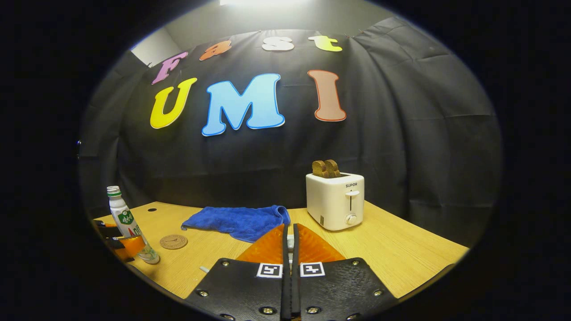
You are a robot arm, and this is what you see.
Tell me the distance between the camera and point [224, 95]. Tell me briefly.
Somewhere near 53.6 cm.
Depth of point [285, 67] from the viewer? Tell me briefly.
About 57.7 cm from the camera.
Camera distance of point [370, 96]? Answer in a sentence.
That's 56.6 cm.
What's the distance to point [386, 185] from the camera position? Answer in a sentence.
I'd estimate 51.4 cm.
